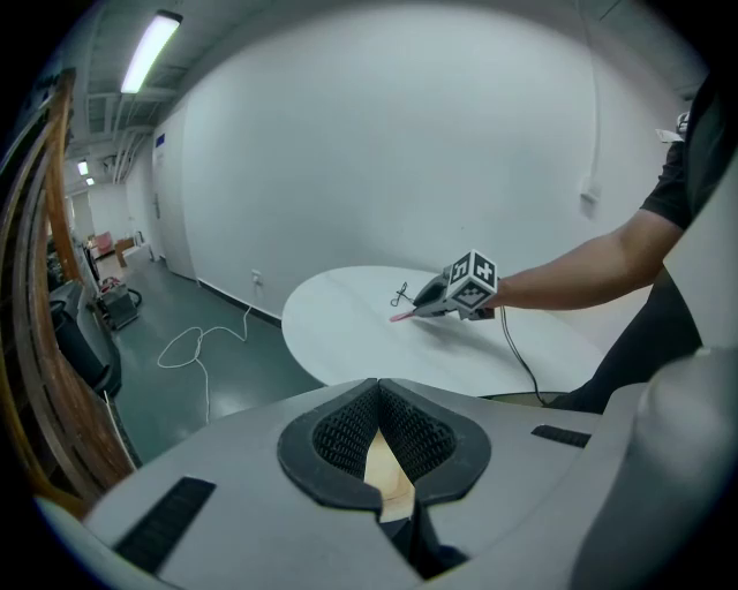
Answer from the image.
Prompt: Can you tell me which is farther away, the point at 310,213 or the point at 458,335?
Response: Between the point at 310,213 and the point at 458,335, the one lying at greater depth is the point at 310,213.

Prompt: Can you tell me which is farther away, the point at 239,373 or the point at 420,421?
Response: Between the point at 239,373 and the point at 420,421, the one lying at greater depth is the point at 239,373.

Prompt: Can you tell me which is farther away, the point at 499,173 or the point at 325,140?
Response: Between the point at 499,173 and the point at 325,140, the one lying at greater depth is the point at 325,140.

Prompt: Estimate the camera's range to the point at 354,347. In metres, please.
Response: The camera is separated from the point at 354,347 by 0.335 m.

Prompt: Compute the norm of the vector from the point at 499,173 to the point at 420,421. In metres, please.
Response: The distance from the point at 499,173 to the point at 420,421 is 0.841 m.

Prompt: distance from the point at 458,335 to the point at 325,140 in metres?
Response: The point at 458,335 and the point at 325,140 are 0.976 m apart.

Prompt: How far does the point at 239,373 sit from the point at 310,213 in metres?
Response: The Euclidean distance from the point at 310,213 to the point at 239,373 measures 1.116 m.

